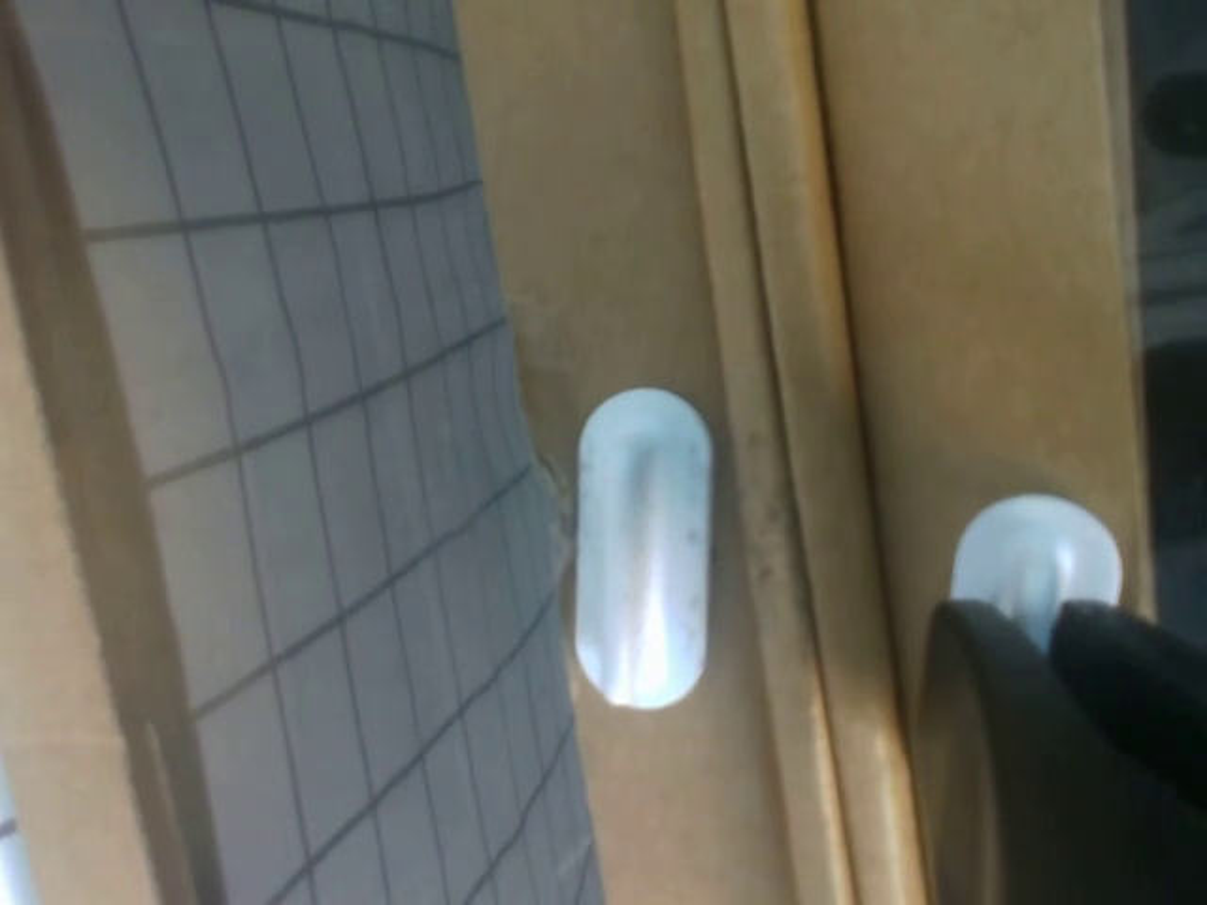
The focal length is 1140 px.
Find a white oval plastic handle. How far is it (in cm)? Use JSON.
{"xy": [644, 447], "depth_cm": 14.0}
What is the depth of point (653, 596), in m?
0.141
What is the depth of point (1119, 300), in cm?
12.1
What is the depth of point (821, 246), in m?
0.129
